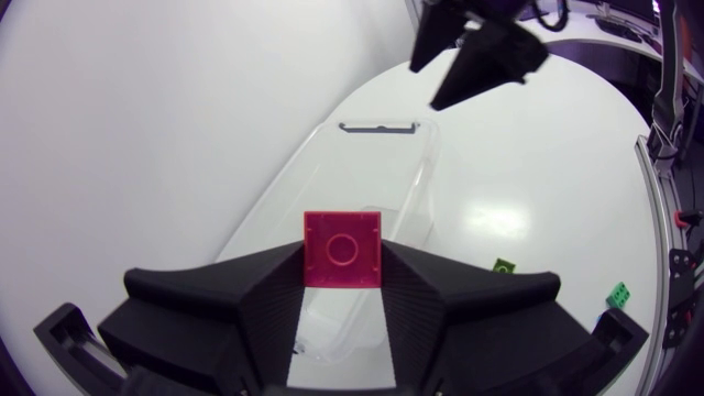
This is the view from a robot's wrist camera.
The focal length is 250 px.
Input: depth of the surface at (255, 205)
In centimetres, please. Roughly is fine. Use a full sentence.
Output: The surface at (255, 205) has a depth from the camera of 61 centimetres.
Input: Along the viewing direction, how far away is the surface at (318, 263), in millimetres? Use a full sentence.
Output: From where the picture was taken, the surface at (318, 263) is about 100 millimetres away.
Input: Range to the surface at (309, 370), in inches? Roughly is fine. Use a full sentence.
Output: Along the camera's viewing axis, the surface at (309, 370) is 11 inches out.
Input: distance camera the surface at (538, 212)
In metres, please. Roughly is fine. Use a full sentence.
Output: The depth of the surface at (538, 212) is 0.31 metres.
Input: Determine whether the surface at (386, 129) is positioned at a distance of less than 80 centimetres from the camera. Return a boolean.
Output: true
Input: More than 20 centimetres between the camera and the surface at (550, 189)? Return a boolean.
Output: true
